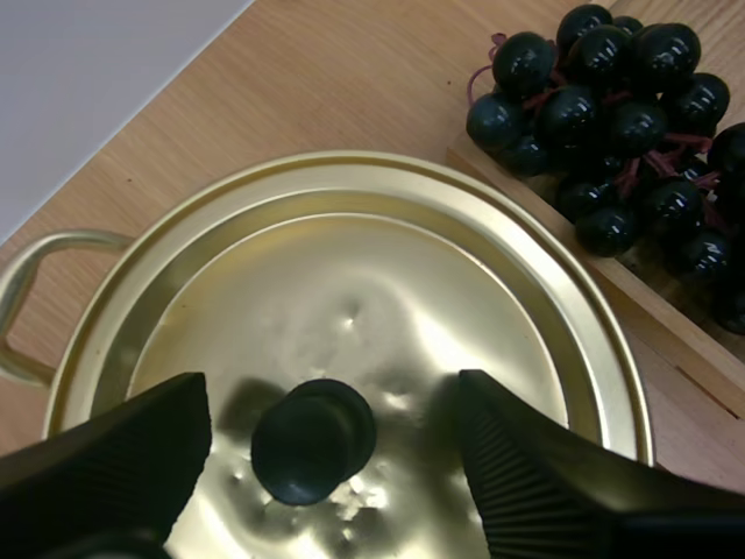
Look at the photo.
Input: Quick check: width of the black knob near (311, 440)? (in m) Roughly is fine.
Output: The black knob near (311, 440): about 0.02 m.
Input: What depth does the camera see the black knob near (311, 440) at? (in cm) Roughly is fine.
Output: The depth is 10 cm.
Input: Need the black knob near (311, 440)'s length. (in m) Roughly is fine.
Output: Maybe 0.03 m.
